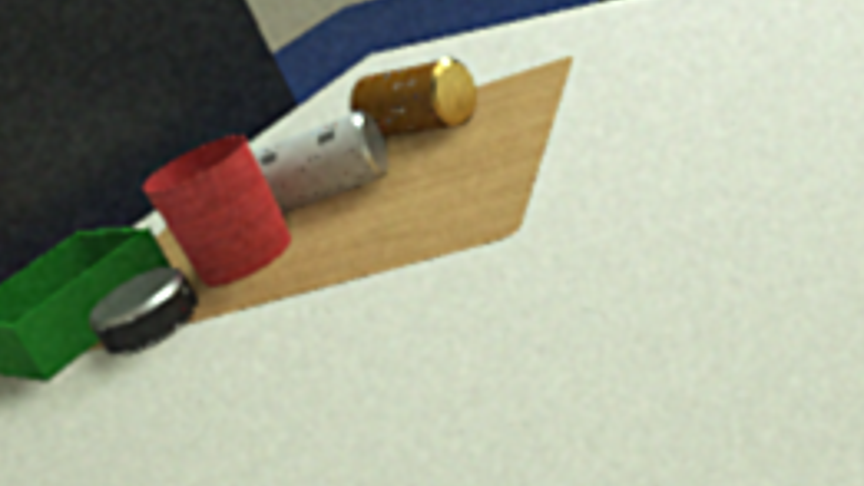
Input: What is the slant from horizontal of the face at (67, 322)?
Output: 90 degrees
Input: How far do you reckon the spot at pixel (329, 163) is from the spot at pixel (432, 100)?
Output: 12 centimeters
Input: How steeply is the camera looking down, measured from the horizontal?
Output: 22 degrees
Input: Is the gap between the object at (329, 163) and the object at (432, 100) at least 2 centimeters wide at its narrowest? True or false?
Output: True
